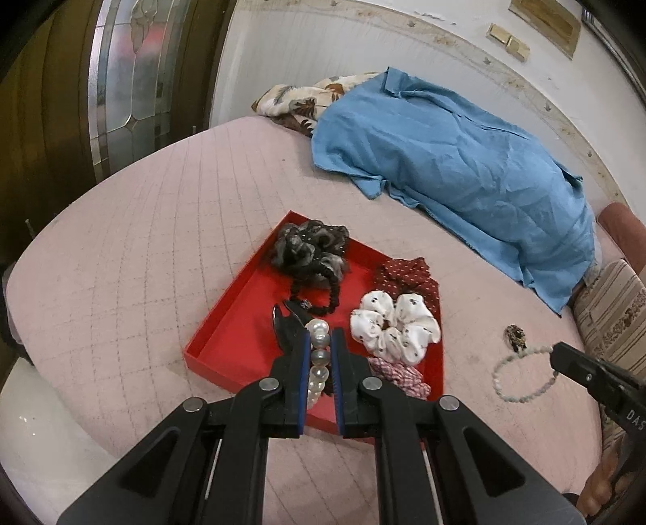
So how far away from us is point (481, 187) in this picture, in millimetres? 507 millimetres.
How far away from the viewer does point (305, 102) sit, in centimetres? Close to 58.5 centimetres.
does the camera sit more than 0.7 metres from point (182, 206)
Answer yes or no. no
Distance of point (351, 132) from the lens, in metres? 0.544 metres.
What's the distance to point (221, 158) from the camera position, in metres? Roughly 0.455 metres.
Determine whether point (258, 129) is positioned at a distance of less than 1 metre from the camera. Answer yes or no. yes
